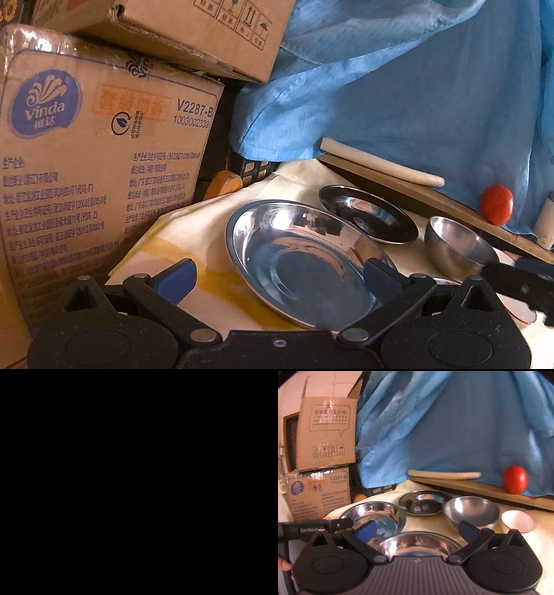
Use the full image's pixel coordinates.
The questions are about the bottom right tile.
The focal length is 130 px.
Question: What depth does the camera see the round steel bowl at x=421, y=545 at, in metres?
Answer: roughly 0.198 m

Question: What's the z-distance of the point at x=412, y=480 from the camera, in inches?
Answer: roughly 17.9 in

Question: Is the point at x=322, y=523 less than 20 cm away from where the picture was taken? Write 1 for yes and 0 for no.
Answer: 1

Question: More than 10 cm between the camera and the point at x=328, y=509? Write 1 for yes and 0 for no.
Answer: 1

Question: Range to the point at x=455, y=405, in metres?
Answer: roughly 0.326 m

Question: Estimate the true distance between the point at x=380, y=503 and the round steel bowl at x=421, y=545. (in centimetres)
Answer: roughly 18.2 cm

